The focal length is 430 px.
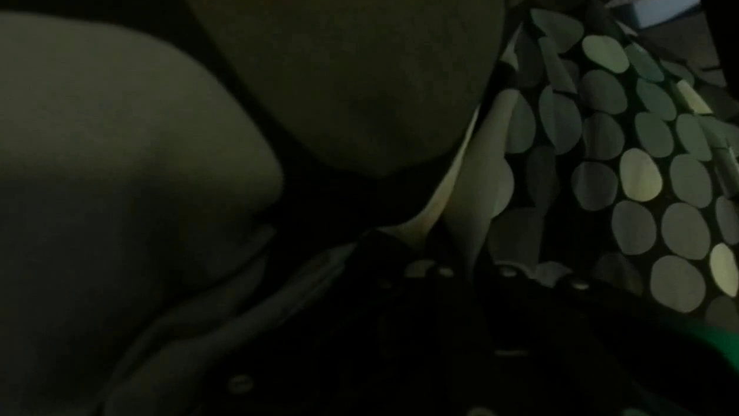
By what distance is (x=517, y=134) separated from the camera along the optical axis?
31.7cm

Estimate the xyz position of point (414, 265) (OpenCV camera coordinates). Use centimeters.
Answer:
(1.4, 1.7, 13.0)

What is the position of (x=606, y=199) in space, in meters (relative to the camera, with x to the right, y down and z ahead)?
(0.186, -0.007, 0.340)

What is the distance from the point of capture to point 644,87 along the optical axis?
376 mm

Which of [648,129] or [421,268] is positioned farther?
[648,129]

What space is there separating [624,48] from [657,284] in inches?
8.27

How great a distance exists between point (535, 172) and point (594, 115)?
8.1cm

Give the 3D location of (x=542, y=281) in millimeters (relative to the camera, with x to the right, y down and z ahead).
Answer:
(132, 56, 329)

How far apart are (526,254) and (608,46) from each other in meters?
0.210

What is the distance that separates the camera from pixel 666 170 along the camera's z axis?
35.4 centimetres

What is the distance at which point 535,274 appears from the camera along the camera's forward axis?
0.328 meters

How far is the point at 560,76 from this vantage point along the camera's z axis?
354 millimetres

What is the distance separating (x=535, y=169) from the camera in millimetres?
322

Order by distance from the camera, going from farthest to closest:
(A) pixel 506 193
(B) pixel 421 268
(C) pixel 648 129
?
(C) pixel 648 129 > (A) pixel 506 193 > (B) pixel 421 268

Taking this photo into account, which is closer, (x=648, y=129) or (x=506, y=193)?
(x=506, y=193)

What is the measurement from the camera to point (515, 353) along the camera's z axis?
0.323 ft

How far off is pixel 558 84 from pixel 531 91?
36 mm

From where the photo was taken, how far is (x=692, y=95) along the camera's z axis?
0.424m

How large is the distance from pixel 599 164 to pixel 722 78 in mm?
263

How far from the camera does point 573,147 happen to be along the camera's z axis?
1.127 feet

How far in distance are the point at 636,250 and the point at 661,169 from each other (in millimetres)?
73

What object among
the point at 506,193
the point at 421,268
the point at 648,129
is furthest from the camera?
the point at 648,129
